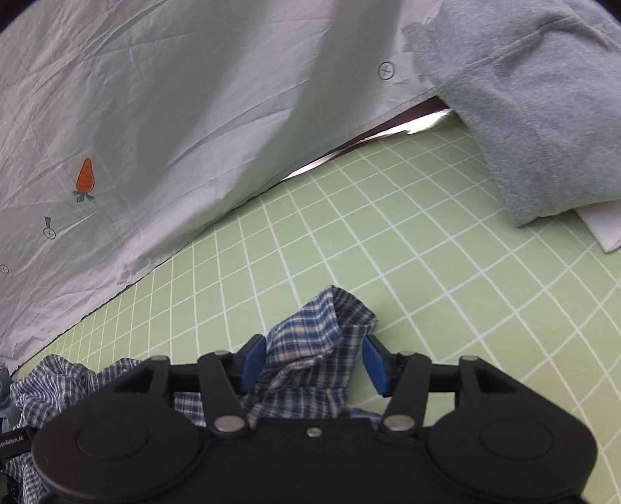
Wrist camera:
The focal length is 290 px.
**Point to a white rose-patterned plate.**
no white rose-patterned plate in view

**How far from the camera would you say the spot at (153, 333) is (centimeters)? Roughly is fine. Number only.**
30

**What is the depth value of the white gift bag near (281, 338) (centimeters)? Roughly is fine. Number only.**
not visible

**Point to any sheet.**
(155, 97)

